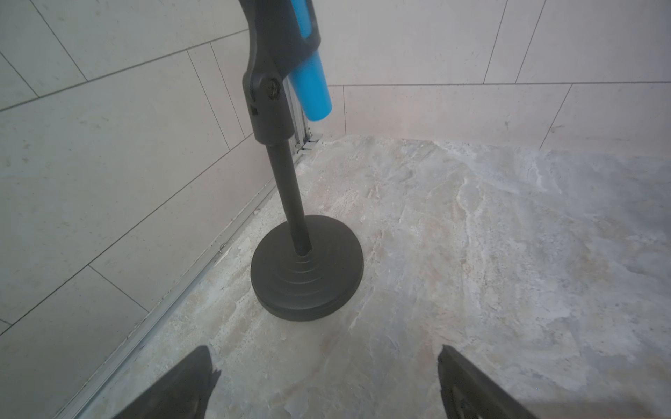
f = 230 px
quick q: the spot at (414, 376) farther from cam than the spot at (234, 242)? Return JSON.
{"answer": false}
Estimate the camera's range to the spot at (96, 122). Measure in meters. Return JSON.
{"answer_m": 0.210}
Would you say the spot at (368, 199) or the spot at (447, 359) is farther from the camera? Return JSON.
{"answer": "spot at (368, 199)"}
Please tell me the depth of the spot at (450, 16) as seen from the camera. Measure in meters. Return JSON.
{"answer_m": 0.329}
depth from camera for the spot at (606, 130)
Measure in meters. Return JSON.
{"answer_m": 0.331}
Judging from the image, how far is the spot at (234, 242) from the spot at (450, 16) (meters)? Return JSON.
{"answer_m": 0.417}
